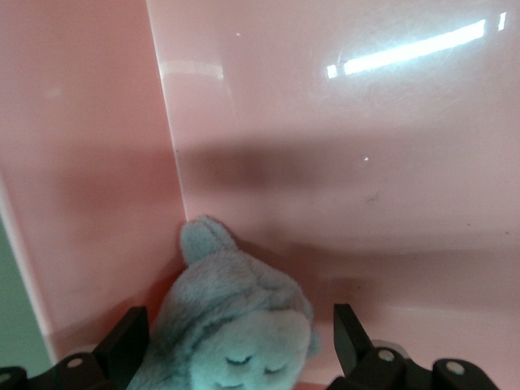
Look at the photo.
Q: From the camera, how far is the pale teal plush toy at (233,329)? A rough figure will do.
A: 13 cm
